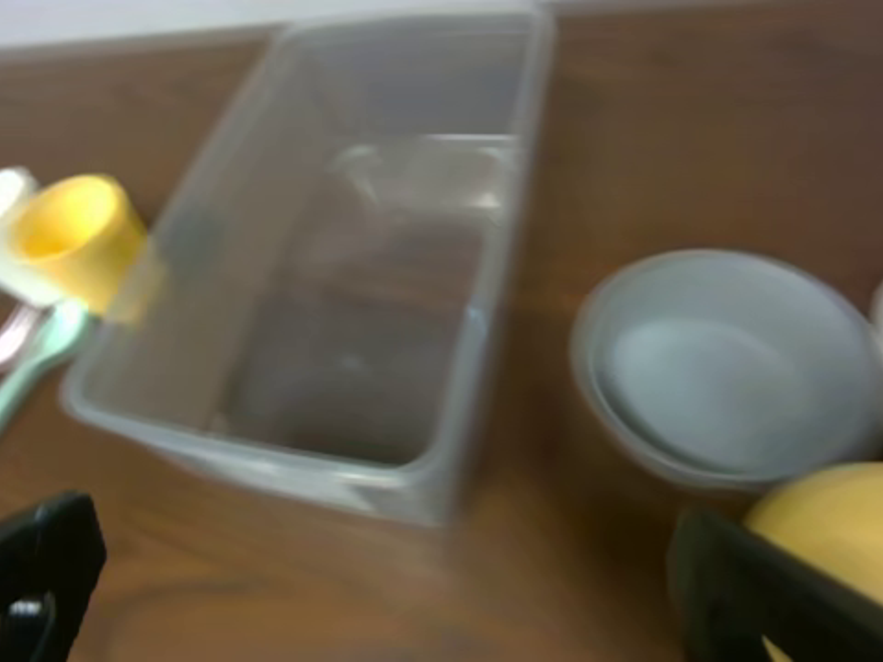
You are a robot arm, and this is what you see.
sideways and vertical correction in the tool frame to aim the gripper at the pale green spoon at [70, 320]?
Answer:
Move the gripper 23.0 centimeters to the left and 10.6 centimeters down.
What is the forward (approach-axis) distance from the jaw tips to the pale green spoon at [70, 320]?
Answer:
Roughly 33.0 centimeters ahead of the tips.
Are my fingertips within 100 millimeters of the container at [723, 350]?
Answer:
No
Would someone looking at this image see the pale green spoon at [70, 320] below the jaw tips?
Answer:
No.
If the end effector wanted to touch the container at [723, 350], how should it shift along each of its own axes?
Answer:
In the gripper frame, the offset from the fingertips to the container at [723, 350] is 18.0 centimeters to the right, 6.8 centimeters down and 20.8 centimeters forward.
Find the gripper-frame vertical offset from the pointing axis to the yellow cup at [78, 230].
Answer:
The gripper's vertical error to the yellow cup at [78, 230], expressed in its own frame, is 4.0 centimeters down.
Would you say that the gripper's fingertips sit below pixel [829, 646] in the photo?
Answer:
No.
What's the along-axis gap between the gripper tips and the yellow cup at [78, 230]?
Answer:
33.7 centimeters from the fingertips.
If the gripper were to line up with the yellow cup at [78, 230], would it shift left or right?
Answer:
Going by the photo, left.
